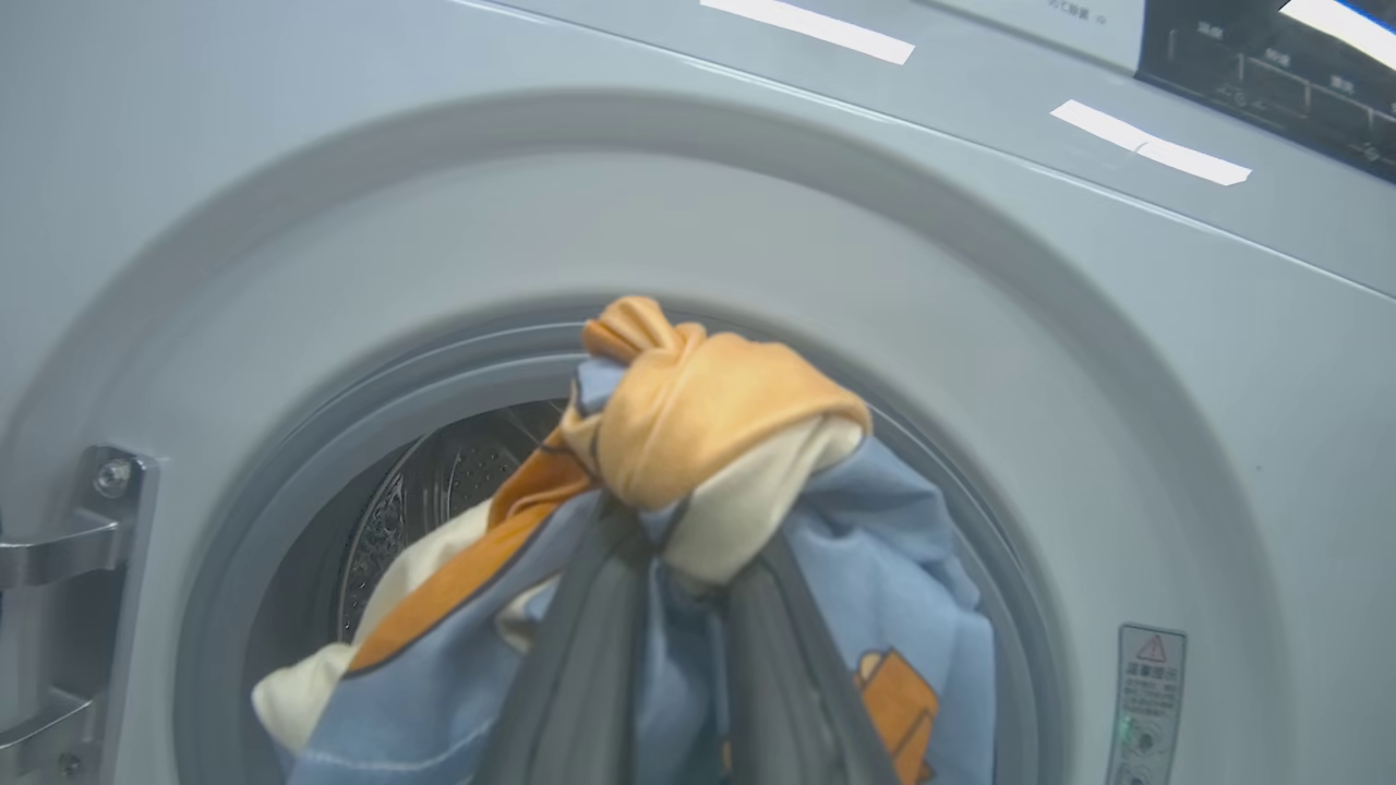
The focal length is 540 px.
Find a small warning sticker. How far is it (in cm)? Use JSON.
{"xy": [1148, 688], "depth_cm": 17.2}
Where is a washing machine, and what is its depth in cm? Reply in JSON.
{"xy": [982, 327], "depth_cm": 16.3}
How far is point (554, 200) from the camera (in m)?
0.169
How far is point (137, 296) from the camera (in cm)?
16.4
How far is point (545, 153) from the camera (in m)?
0.166
